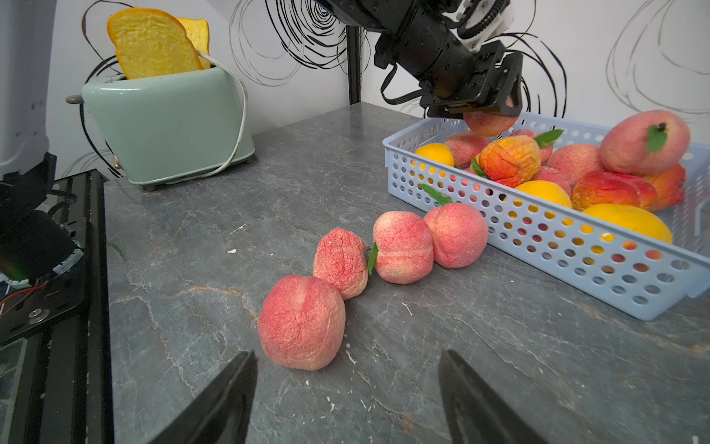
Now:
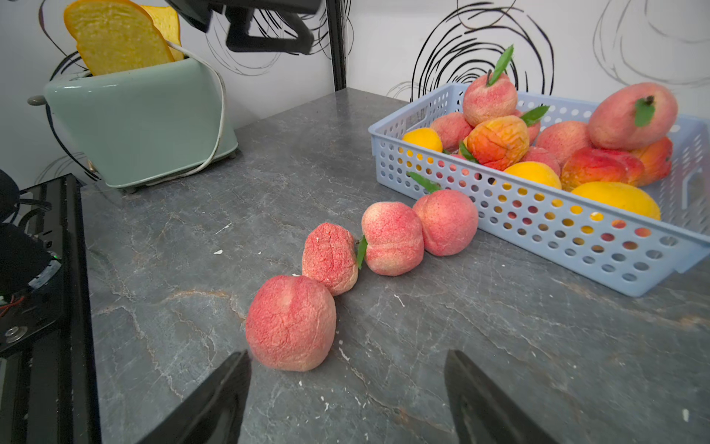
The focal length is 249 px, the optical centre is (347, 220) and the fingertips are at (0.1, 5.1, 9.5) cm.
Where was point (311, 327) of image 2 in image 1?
[322, 326]
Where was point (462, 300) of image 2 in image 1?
[470, 313]
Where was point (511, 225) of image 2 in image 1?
[521, 242]
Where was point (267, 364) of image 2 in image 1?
[277, 360]
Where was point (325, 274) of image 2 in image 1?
[336, 277]
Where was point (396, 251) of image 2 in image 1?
[407, 259]
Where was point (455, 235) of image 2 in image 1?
[464, 247]
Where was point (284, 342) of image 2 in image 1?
[296, 338]
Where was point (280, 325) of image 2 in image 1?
[293, 322]
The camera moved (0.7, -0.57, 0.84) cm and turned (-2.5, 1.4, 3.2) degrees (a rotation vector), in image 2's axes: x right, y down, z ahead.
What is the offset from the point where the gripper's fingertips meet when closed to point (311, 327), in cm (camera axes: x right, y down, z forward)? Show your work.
In image 1: (322, 326)
Lens distortion: small
Corrected for the turn = (322, 326) rotated by (2.5, -1.4, -3.2) degrees = (322, 315)
Shift in y = 315 - 327 = -12 px
Pixels from centre = 315 - 220 = 95 px
Depth = (focal length * move down - pixels from centre * move ahead) / shift = (249 * (-0.57) - 95 * 0.84) / (-12) = (-141.93 - 79.8) / (-12) = -221.73 / (-12) = 18.5 cm
Right of the camera: about -2.7 cm
Down from the camera: about 7.4 cm
From the fingertips = (right, down, depth) - fingertips = (-2.7, 7.4, 18.5) - (0.1, 5.1, 9.5) = (-2.8, 2.3, 9.0) cm
Between the fingers? no
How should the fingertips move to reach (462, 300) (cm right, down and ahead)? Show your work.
In image 1: (470, 313)
Lens distortion: small
Corrected for the turn = (470, 313) rotated by (2.5, -1.4, -3.2) degrees = (465, 293)
Shift in y = 293 - 300 = -7 px, too small to triangulate
Estimated depth: about 24.8 cm
Right of the camera: about 11.5 cm
Down from the camera: about 7.5 cm
From the fingertips = (right, down, depth) - fingertips = (11.5, 7.5, 24.8) - (0.1, 5.1, 9.5) = (11.4, 2.4, 15.3) cm
Between the fingers? no
